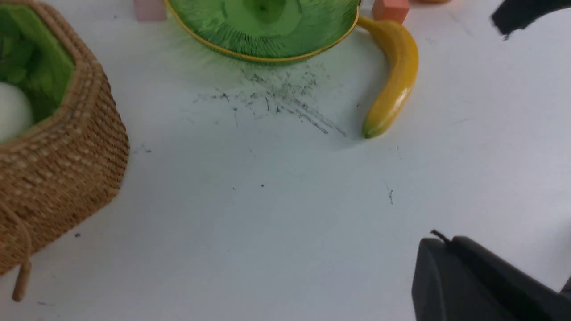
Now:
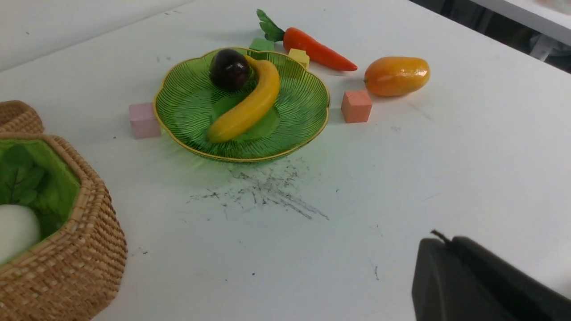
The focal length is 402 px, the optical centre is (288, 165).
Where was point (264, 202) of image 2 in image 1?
[278, 110]
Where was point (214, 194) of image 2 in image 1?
[224, 95]
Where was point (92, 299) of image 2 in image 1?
[91, 195]
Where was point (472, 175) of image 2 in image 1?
[506, 102]
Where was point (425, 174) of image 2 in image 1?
[456, 96]
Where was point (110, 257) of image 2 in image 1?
[110, 152]
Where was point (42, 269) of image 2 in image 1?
[34, 158]
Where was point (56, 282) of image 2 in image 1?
[51, 174]
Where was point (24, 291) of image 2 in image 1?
[16, 181]
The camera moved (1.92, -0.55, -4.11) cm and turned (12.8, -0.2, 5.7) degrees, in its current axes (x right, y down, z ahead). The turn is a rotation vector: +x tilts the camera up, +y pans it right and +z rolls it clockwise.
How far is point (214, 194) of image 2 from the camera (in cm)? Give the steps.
In image 1: (224, 95)
Lens distortion: small
With the camera's turn undone = (224, 95) rotated by (-12.8, 0.2, -5.7) degrees = (224, 192)
Disparity in x = 224 - 214 = 10 px
Pixels from centre = 224 - 288 = -64 px
Depth = (focal length × move right - pixels from centre × move ahead) / disparity = (402 × 1.92 - (-64) × (-4.11)) / 10 = (771.84 - 263.04) / 10 = 508.8 / 10 = 50.9 cm
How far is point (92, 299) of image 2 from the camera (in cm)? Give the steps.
In image 1: (91, 195)
Lens distortion: small
With the camera's turn undone = (91, 195) rotated by (-12.8, 0.2, -5.7) degrees = (92, 309)
Disparity in y = 309 - 299 = 10 px
Pixels from centre = 309 - 165 = 144 px
Depth = (focal length × move down - pixels from centre × move ahead) / disparity = (402 × (-0.55) - 144 × (-4.11)) / 10 = (-221.1 - (-591.84)) / 10 = 370.74 / 10 = 37.1 cm
